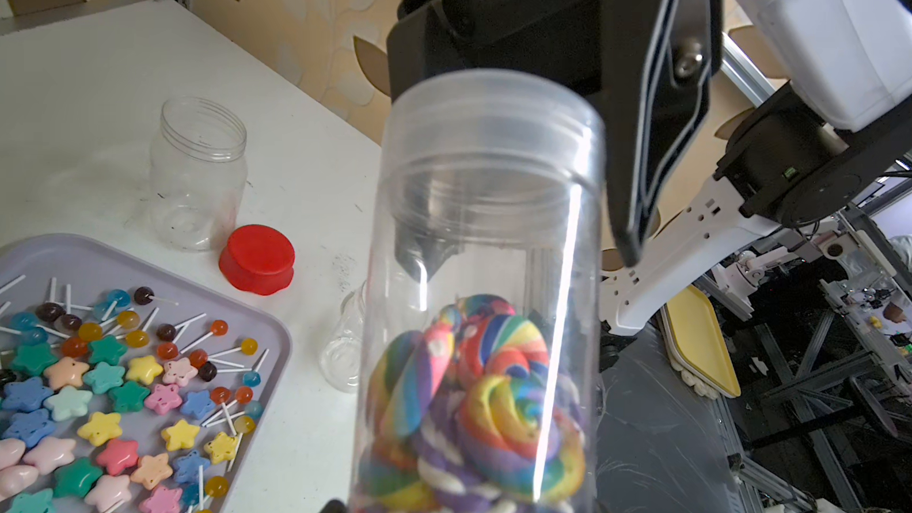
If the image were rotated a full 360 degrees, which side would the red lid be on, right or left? left
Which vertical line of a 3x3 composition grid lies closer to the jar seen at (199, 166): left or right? left
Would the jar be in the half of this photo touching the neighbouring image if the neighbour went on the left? yes
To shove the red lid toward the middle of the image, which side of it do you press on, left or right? left
